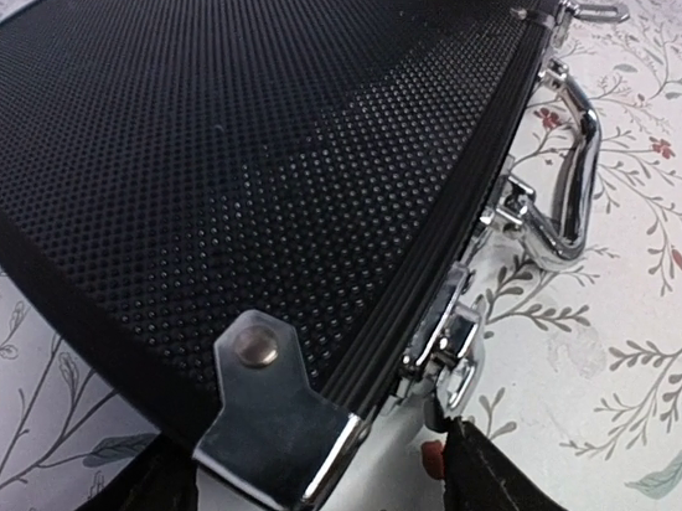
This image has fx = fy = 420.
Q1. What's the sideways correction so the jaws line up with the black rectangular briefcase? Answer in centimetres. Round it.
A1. left: 2

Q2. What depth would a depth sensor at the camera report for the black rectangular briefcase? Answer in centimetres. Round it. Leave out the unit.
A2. 9

